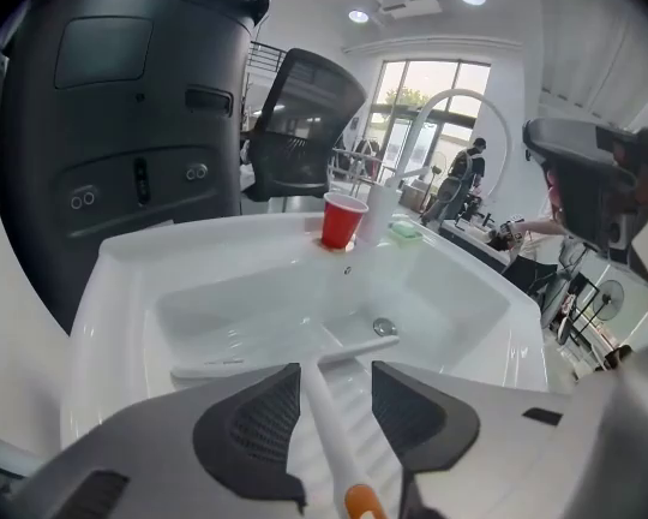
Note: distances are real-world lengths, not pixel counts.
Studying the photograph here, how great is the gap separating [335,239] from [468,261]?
15.07 inches

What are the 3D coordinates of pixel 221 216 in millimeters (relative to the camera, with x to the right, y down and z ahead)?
(-280, -119, 459)

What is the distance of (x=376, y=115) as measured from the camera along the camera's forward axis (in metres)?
4.389

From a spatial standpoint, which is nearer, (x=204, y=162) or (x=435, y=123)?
(x=204, y=162)

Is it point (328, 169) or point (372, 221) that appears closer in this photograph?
point (372, 221)

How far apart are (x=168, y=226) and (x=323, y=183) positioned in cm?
87.9

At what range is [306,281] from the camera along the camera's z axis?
0.290 metres

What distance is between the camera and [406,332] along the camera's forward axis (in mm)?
401

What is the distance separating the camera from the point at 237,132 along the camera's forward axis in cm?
40.3

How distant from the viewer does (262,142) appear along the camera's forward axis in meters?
0.644

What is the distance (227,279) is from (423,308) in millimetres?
487

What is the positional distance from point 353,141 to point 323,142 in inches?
206.56

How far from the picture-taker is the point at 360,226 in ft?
1.176

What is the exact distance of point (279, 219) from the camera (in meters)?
0.295

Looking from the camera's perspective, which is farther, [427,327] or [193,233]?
[427,327]

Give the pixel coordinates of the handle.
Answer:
(324, 416)

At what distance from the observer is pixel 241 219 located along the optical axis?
259mm

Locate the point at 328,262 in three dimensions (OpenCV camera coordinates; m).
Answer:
(0.007, 0.005, 0.296)
